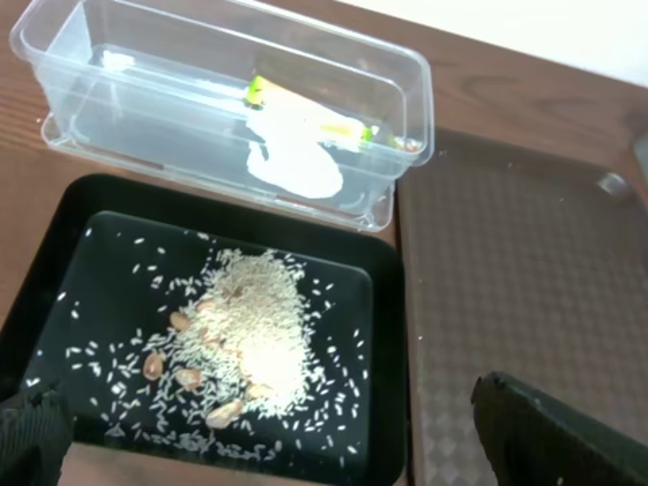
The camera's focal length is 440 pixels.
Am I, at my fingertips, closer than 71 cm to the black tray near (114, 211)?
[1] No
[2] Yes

[2] Yes

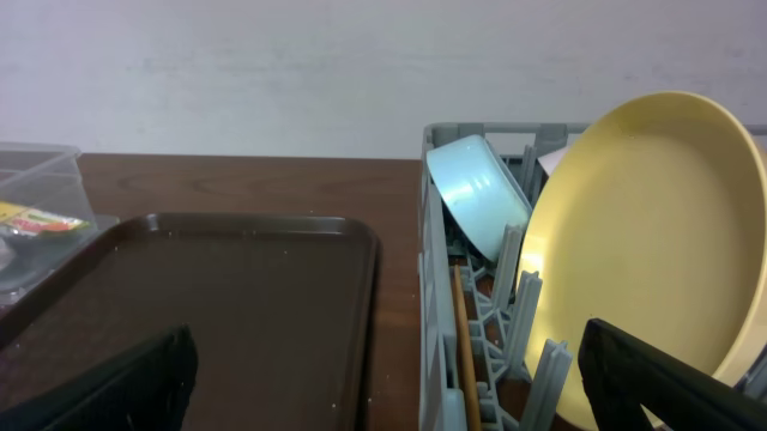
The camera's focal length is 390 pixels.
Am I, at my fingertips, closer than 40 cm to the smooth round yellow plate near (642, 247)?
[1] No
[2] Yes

[2] Yes

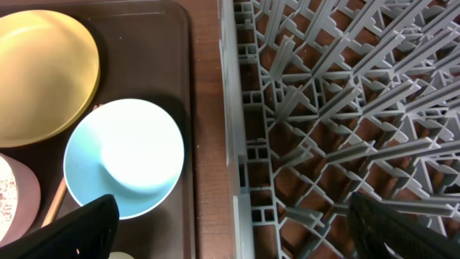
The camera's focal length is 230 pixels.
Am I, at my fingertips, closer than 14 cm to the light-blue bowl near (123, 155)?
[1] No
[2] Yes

[1] No

